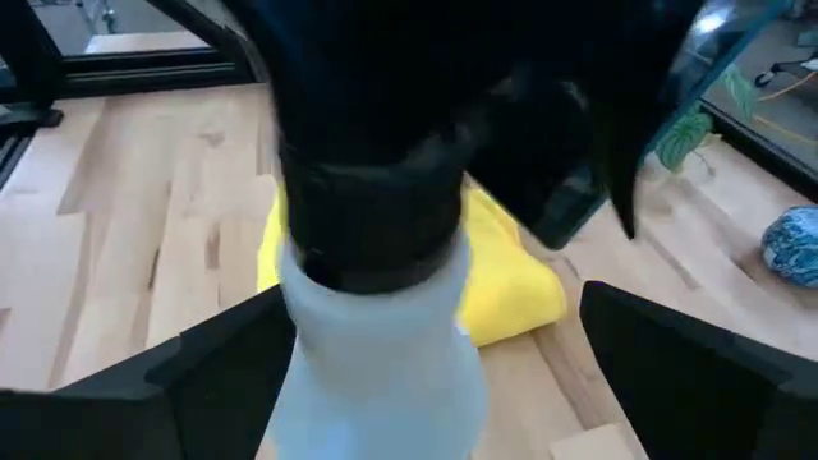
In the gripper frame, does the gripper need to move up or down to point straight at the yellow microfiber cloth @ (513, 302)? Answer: down
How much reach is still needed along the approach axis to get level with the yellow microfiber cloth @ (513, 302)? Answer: approximately 0.138 m
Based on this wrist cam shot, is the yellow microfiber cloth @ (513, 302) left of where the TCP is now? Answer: no
